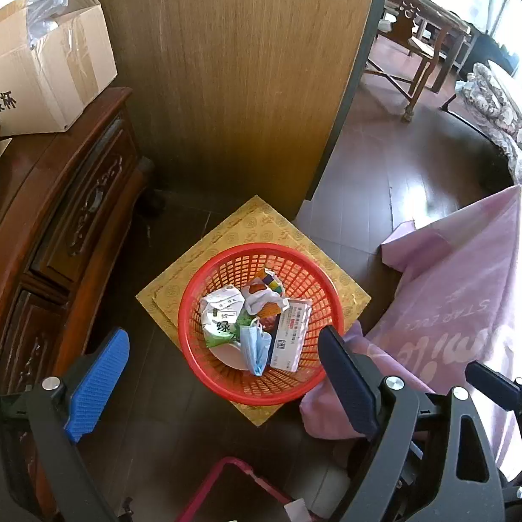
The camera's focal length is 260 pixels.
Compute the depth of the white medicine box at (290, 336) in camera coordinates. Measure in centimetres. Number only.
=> 36.3
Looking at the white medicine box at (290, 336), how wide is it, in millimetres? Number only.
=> 46
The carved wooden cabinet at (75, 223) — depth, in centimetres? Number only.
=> 38.4
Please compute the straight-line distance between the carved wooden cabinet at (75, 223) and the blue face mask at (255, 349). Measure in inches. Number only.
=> 13.6
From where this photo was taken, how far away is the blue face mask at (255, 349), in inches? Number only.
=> 13.6
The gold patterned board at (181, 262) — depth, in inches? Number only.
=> 21.4
